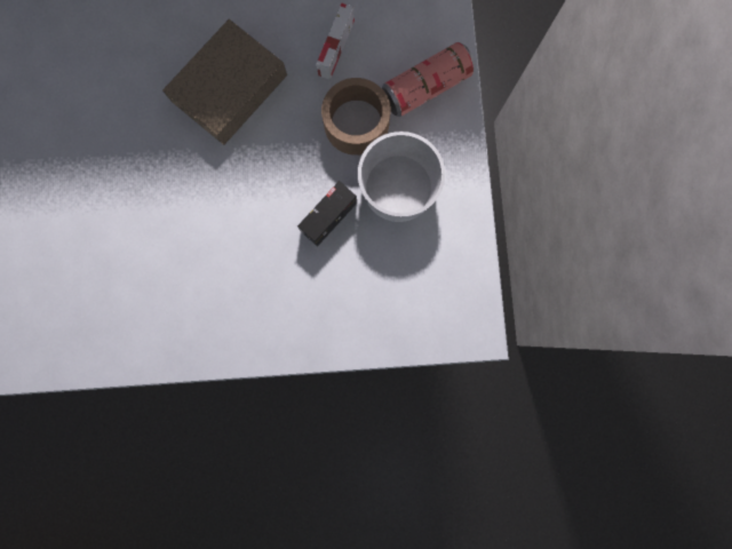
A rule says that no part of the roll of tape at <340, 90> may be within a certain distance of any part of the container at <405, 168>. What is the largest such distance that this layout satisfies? Around 1 cm
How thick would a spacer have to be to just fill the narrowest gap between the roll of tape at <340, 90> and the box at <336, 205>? Around 5 cm
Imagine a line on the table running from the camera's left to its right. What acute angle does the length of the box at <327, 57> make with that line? Around 69 degrees
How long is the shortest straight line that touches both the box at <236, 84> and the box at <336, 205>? Around 18 cm
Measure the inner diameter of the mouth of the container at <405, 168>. Around 11 cm
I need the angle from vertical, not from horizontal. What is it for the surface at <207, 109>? Around 90 degrees
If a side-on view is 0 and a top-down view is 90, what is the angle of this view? Around 83 degrees
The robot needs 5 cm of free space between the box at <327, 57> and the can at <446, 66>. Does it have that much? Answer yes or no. Yes
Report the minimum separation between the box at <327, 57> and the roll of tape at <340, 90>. Around 3 cm
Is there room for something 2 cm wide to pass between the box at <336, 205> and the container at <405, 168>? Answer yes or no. No
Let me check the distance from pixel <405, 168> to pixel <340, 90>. Around 15 cm
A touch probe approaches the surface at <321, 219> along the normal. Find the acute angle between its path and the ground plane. Around 90 degrees
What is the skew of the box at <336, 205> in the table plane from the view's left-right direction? Around 48 degrees
